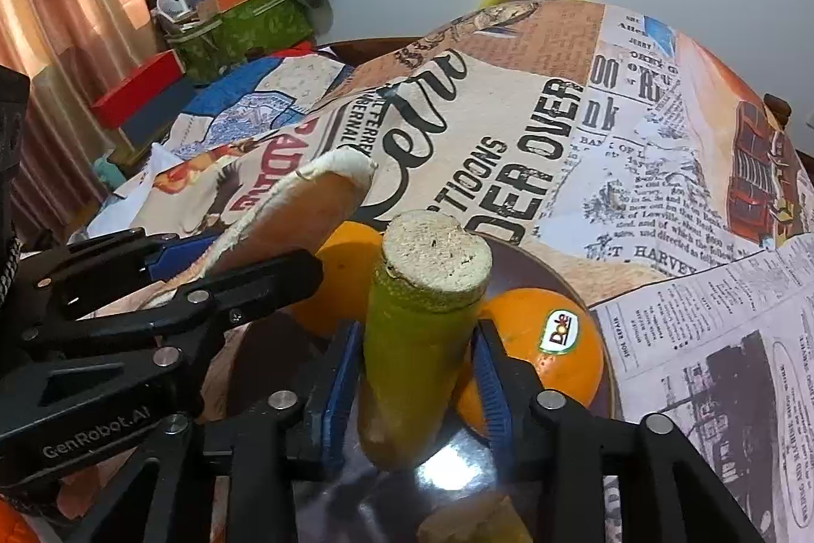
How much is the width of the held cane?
~3.1 cm
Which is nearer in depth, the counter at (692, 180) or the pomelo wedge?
the pomelo wedge
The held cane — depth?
~9.4 cm
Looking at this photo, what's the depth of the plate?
~18.4 cm
